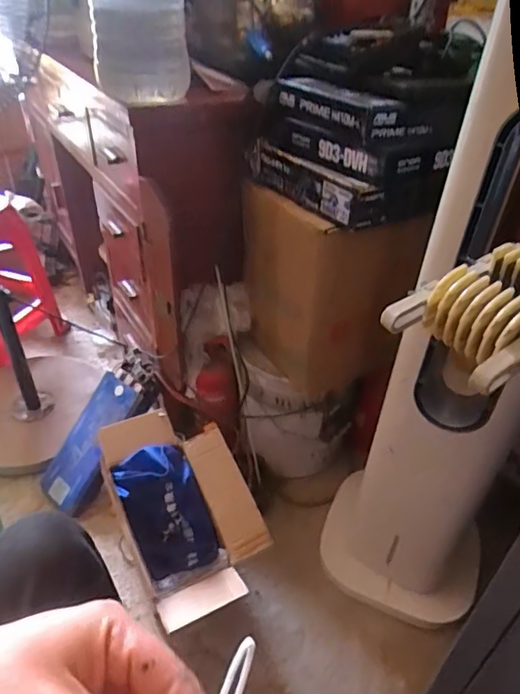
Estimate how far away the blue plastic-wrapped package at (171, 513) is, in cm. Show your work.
Endpoints: (142, 448), (190, 571)
True size ~ 24.8 cm
Size in the image = sqrt((190 - 142)**2 + (571 - 448)**2) = 132 px
Focal length ~ 510 px
Depth = focal length * true size / size in the image = 510 * 24.8 / 132 = 95.8 cm
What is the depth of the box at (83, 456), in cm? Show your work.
Endpoints: (132, 386), (57, 508)
True size ~ 34.0 cm
Size in the image = sqrt((132 - 57)**2 + (508 - 386)**2) = 143 px
Depth = focal length * true size / size in the image = 510 * 34.0 / 143 = 121.3 cm
